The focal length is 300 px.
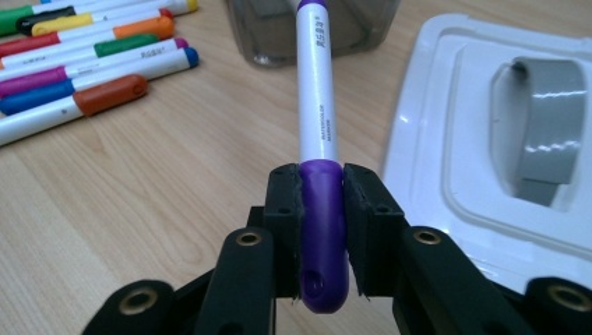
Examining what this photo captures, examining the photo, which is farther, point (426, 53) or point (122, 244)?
point (426, 53)

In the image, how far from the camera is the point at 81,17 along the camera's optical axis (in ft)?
0.84

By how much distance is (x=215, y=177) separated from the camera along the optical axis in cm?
19.0

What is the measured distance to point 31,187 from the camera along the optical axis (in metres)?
0.18

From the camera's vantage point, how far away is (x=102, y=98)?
0.688ft

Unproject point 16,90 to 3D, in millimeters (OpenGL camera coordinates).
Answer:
(-194, 54, -210)

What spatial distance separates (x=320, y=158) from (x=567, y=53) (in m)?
0.27

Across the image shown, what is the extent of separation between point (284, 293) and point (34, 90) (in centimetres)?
23.6

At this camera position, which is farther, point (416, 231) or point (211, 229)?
point (211, 229)

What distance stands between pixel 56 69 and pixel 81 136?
5.9 centimetres

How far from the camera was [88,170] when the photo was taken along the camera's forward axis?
0.627 ft

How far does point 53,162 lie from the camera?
0.19 m

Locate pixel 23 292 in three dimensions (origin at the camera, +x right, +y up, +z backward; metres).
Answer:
(-0.137, -0.063, -0.152)

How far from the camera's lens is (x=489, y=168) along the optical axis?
0.606 feet

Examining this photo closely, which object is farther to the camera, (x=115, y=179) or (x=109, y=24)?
(x=109, y=24)

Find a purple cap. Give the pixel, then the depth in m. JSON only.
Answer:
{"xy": [323, 222], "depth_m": 0.091}

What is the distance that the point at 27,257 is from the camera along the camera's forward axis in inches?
6.37
